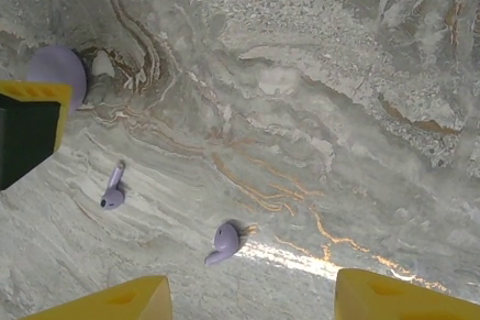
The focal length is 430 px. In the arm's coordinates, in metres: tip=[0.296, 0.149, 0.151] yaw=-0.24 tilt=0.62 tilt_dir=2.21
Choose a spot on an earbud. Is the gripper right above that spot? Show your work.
Earbud: pixel (227, 241)
Spot straight below the gripper: (384, 180)
Offset right in the image ≈ -0.086 m
Offset up in the image ≈ -0.043 m
Image right, in the arm's axes = (cos(yaw), sin(yaw)) = (cos(-0.24), sin(-0.24)) = (0.971, -0.238)
Image up, in the arm's axes = (-sin(yaw), cos(yaw)) = (0.238, 0.971)
Move = offset right * image right + offset up * image up = -0.086 * (0.971, -0.238) + (-0.043) * (0.238, 0.971) = (-0.094, -0.021) m
Goal = tip + move = (0.296, 0.149) + (-0.094, -0.021) = (0.202, 0.128) m
Distance to move = sqrt((-0.094)^2 + (-0.021)^2) = 0.096 m
Lined up (within 0.02 m)? 0.096 >= 0.02, so no
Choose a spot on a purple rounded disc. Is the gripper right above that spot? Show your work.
Purple rounded disc: pixel (54, 63)
Spot straight below the gripper: (384, 180)
Offset right in the image ≈ -0.216 m
Offset up in the image ≈ 0.065 m
Image right, in the arm's axes = (cos(yaw), sin(yaw)) = (cos(-0.24), sin(-0.24)) = (0.971, -0.238)
Image up, in the arm's axes = (-sin(yaw), cos(yaw)) = (0.238, 0.971)
Move = offset right * image right + offset up * image up = -0.216 * (0.971, -0.238) + 0.065 * (0.238, 0.971) = (-0.194, 0.115) m
Goal = tip + move = (0.296, 0.149) + (-0.194, 0.115) = (0.102, 0.264) m
Distance to move = sqrt((-0.194)^2 + 0.115^2) = 0.226 m
Lined up (within 0.02 m)? 0.226 >= 0.02, so no
